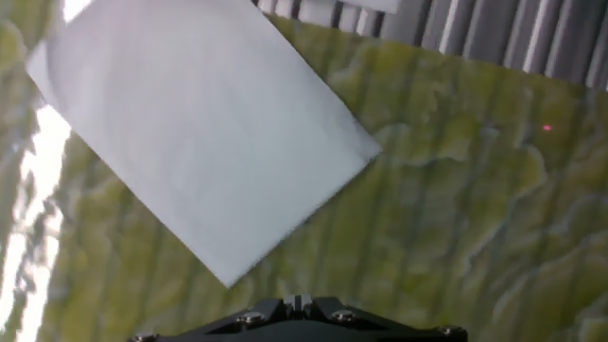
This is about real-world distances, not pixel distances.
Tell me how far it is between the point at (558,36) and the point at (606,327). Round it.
about 0.28 m
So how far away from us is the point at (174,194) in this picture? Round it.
about 0.46 m
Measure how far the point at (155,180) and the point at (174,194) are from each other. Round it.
about 0.02 m
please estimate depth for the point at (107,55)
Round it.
about 0.45 m
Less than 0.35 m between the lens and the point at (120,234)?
no
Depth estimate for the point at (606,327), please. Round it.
about 0.46 m
